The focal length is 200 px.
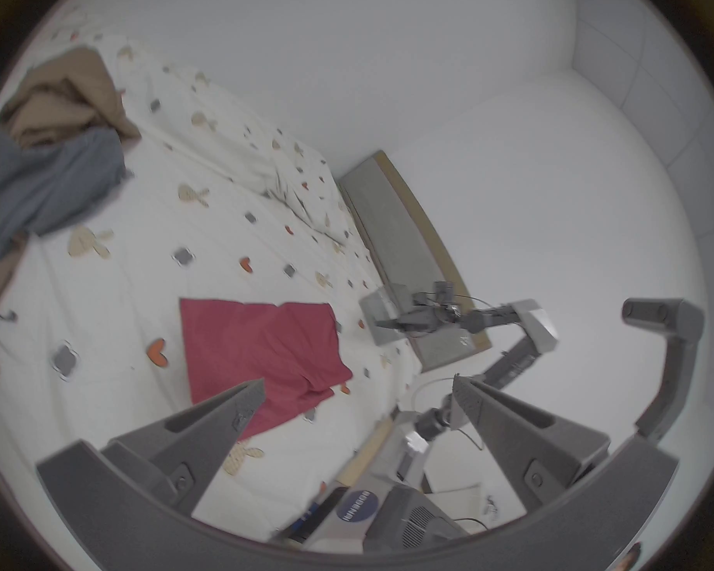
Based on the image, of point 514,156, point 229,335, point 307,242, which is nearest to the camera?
point 229,335

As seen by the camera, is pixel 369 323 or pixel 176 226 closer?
pixel 176 226

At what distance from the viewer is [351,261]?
97.5cm

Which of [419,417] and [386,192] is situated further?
[386,192]

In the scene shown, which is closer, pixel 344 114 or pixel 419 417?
pixel 419 417

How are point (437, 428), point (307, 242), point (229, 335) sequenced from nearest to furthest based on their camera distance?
point (229, 335), point (437, 428), point (307, 242)

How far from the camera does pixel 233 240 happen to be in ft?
1.412

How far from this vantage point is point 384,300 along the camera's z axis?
2.556ft

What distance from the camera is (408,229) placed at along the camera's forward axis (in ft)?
3.873

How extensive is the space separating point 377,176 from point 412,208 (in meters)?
0.352

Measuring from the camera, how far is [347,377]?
459 millimetres

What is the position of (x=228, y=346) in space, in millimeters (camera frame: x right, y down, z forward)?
(-196, 94, 270)

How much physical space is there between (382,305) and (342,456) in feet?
1.737

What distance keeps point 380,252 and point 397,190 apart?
436mm

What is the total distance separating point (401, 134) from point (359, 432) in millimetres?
1715

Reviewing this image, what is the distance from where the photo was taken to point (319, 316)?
0.472m

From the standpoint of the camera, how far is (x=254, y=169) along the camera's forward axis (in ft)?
1.769

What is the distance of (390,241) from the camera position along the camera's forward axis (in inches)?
48.32

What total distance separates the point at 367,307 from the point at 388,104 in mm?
1223

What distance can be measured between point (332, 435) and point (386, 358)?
44.2 cm

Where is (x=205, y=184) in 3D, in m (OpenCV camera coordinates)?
(-0.394, -0.263, 0.410)

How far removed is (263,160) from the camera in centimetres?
54.4

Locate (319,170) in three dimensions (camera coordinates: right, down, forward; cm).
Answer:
(-20.7, -63.2, 100.7)
